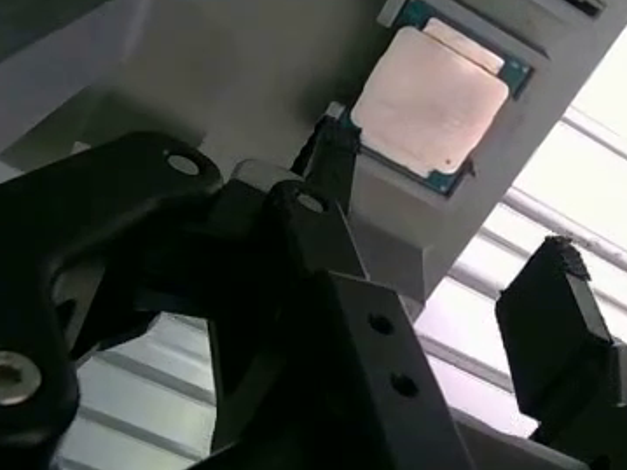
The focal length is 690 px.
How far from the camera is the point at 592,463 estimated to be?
0.09 metres

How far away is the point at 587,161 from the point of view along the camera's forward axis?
0.25 meters

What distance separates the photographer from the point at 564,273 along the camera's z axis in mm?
138

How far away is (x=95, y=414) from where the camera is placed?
0.34 metres

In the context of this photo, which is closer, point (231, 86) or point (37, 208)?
point (37, 208)

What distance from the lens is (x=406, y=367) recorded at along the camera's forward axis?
0.271 ft

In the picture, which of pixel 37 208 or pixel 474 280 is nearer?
pixel 37 208

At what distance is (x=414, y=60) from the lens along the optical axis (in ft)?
0.71

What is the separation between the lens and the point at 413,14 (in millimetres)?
214

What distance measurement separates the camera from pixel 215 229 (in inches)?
4.24

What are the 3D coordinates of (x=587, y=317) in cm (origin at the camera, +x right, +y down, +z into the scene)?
(5.2, 1.6, 12.7)

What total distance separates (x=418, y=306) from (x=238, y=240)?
0.14 meters

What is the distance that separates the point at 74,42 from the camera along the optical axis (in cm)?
18.6

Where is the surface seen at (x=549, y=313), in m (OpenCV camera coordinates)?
(0.048, 0.016, 0.136)

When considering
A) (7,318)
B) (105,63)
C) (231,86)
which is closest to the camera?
(7,318)

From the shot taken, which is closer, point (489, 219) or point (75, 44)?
point (75, 44)

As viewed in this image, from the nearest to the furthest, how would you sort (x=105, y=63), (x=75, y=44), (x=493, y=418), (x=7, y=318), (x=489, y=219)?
(x=7, y=318) → (x=75, y=44) → (x=105, y=63) → (x=489, y=219) → (x=493, y=418)

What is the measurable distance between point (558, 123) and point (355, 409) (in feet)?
0.65

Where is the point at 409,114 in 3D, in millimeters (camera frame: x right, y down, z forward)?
(32, -40, 227)

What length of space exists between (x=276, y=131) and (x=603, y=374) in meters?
0.16

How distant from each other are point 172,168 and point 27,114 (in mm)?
80

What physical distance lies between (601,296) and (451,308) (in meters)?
0.06

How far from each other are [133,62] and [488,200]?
0.440ft
